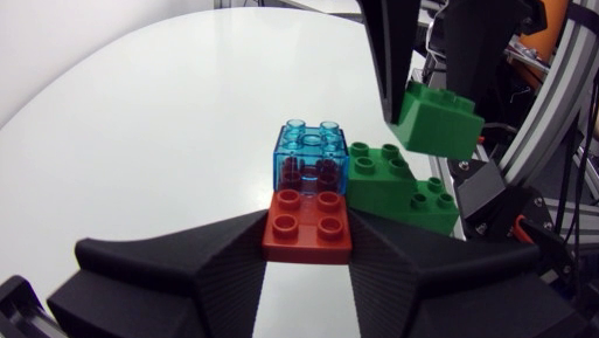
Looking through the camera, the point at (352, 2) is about 113.2 cm away.
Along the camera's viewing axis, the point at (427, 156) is 34.8 cm out.
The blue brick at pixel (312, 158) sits 11.0 cm from the camera.
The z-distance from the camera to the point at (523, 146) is 17.2 cm.
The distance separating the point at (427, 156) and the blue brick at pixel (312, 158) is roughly 29.8 cm.
